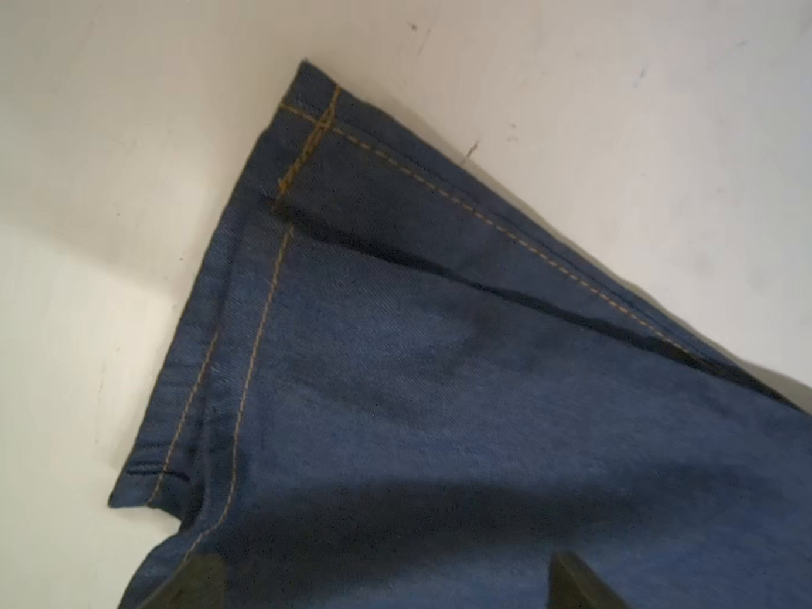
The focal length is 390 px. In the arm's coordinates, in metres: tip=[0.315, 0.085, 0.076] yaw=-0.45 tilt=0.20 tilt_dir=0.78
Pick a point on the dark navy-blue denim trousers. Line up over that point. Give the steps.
Dark navy-blue denim trousers: at (429, 408)
Going straight down, the gripper lands at: (371, 445)
Gap right in the image ~ 0.022 m
Gap up in the image ~ 0.015 m
Image right, in the arm's axes = (cos(yaw), sin(yaw)) = (cos(-0.45), sin(-0.45)) = (0.900, -0.435)
Image up, in the arm's axes = (-sin(yaw), cos(yaw)) = (0.435, 0.900)
Move = gap right * image right + gap up * image up = 0.022 * (0.900, -0.435) + 0.015 * (0.435, 0.900) = (0.026, 0.004) m
New position = tip + move = (0.315, 0.085) + (0.026, 0.004) = (0.341, 0.089) m
Length of the move = sqrt(0.026**2 + 0.004**2) = 0.026 m
Lined up to begin with (within 0.02 m)? 0.026 >= 0.02, so no
